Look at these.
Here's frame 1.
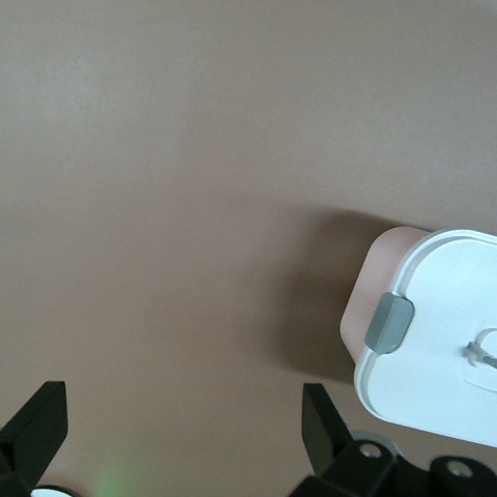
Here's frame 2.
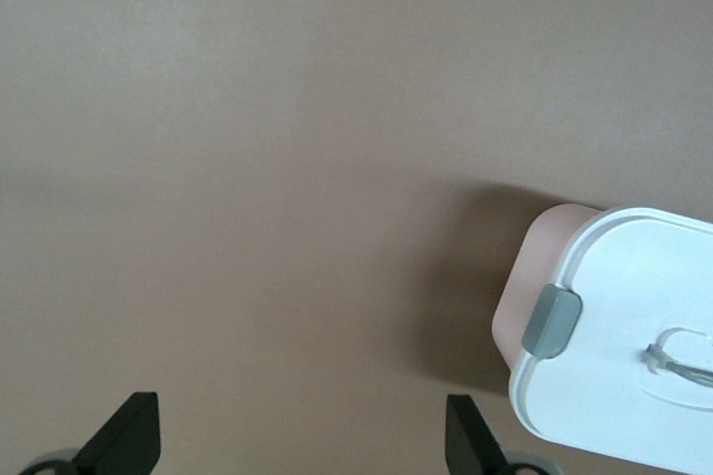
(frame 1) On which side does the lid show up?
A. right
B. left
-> A. right
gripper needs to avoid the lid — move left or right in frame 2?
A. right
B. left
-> B. left
